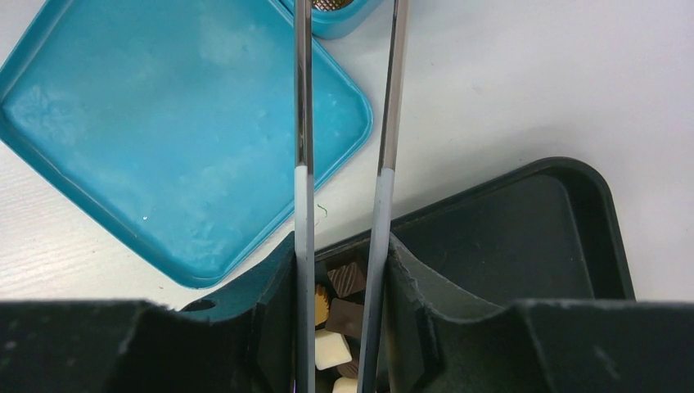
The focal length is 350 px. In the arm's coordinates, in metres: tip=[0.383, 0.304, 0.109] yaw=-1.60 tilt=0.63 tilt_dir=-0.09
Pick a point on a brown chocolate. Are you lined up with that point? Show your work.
Brown chocolate: at (348, 280)
Going straight down, the gripper lands at: (336, 186)
Offset right in the image ~ 0.007 m
Offset up in the image ~ -0.064 m
Image right, in the arm's axes = (cos(yaw), sin(yaw)) = (cos(-1.60), sin(-1.60)) = (-0.029, -1.000)
Image up, in the arm's axes = (-sin(yaw), cos(yaw)) = (1.000, -0.029)
Move = offset right * image right + offset up * image up = 0.007 * (-0.029, -1.000) + (-0.064) * (1.000, -0.029) = (-0.064, -0.005) m
New position = tip + move = (0.383, 0.304) + (-0.064, -0.005) = (0.319, 0.299) m
Length of the move = sqrt((-0.064)**2 + (-0.005)**2) = 0.064 m
Lined up (within 0.02 m)? 0.064 >= 0.02, so no
